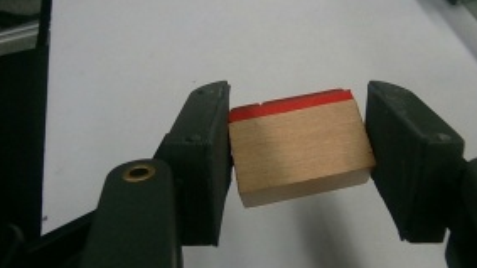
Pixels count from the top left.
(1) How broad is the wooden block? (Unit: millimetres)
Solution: 32 millimetres
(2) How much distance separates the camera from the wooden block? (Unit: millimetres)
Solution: 88 millimetres
